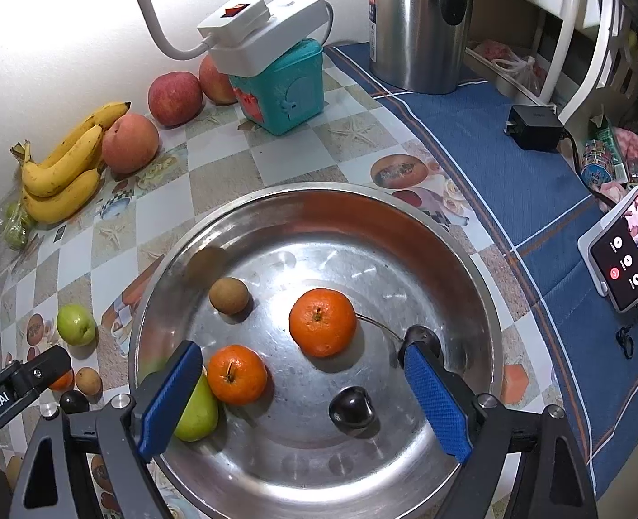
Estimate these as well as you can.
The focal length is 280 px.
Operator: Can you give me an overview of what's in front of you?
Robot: A wide, shiny metal bowl sits on a patterned tablecloth, holding two orange fruits, a round brown one, a green one and some glossy dark objects. More fruit lies around it, including bananas and large reddish fruits, near a teal container with a white power strip above it. My two gripper jaws with blue pads reach over the bowl, and a blue cloth with a phone-like screen is on the right.
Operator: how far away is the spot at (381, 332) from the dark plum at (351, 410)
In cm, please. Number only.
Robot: 5.7
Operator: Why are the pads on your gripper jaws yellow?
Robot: They aren't yellow; the pads on my gripper jaws are blue.
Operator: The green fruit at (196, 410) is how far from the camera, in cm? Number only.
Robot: 13.4
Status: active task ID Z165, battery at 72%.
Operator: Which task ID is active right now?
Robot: Task ID Z165.
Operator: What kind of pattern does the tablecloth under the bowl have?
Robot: It has a checkered pattern of pale and grey-beige squares, with printed pictures such as starfish.
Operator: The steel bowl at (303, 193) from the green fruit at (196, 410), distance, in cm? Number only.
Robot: 15.7
